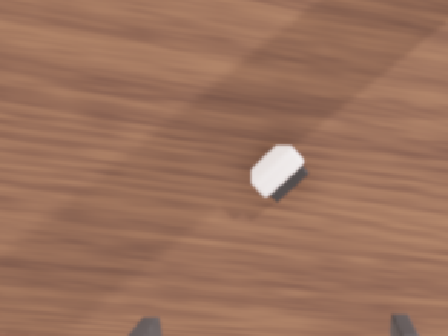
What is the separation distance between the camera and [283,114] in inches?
9.67

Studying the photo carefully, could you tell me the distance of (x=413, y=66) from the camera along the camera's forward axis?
225mm

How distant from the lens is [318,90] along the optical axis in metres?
0.239

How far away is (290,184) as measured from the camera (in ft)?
0.786

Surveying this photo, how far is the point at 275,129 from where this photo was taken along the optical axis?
248 millimetres

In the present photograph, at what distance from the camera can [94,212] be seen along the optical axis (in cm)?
27.9
